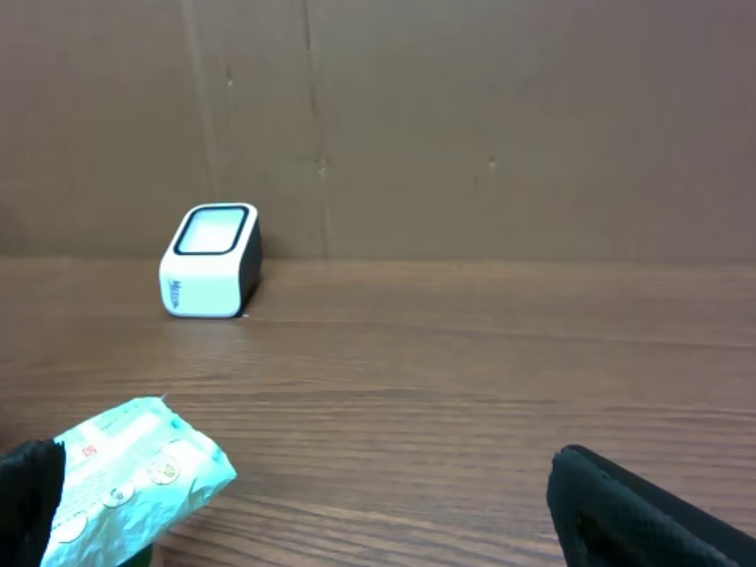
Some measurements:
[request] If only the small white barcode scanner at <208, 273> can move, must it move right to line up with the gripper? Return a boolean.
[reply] True
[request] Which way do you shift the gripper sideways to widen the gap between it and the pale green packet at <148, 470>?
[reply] Right
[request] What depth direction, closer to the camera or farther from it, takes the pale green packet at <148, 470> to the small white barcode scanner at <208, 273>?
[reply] Farther
